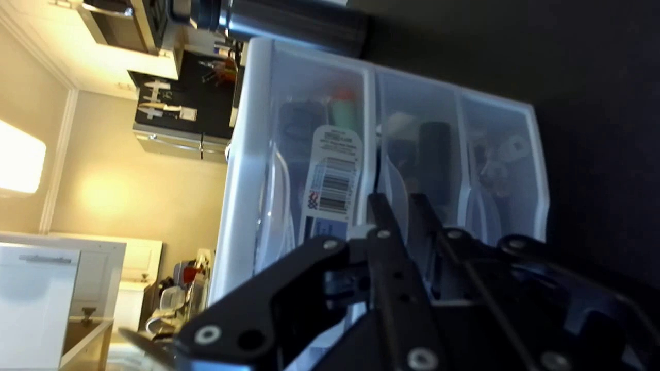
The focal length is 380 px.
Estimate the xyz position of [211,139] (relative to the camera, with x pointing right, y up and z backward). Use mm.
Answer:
(-1080, 415, -3381)

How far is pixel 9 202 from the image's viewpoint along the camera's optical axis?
9.417ft

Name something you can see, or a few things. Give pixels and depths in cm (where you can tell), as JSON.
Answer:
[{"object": "bottom drawer", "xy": [493, 116]}, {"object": "curved handle", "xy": [395, 178], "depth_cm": 17.5}, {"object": "white label", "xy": [334, 178], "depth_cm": 16.8}, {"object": "top drawer", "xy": [317, 69]}]

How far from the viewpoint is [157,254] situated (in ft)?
11.391

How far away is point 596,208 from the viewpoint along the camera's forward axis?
177 millimetres

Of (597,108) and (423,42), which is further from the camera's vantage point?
(423,42)

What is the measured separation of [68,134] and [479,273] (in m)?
4.260

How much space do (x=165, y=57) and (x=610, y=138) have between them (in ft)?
10.642

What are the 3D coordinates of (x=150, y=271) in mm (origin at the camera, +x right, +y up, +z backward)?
(-1646, -776, -3431)

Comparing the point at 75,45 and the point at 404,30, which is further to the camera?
the point at 75,45

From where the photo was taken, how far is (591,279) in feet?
0.338

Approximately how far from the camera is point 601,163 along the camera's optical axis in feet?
0.583

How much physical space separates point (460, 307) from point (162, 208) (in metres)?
3.917

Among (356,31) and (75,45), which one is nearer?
(356,31)

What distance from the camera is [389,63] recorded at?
0.472m

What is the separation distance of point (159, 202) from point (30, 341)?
2405 mm

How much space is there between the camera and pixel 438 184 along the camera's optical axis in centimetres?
18.2

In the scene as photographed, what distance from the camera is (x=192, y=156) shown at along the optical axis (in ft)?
12.211
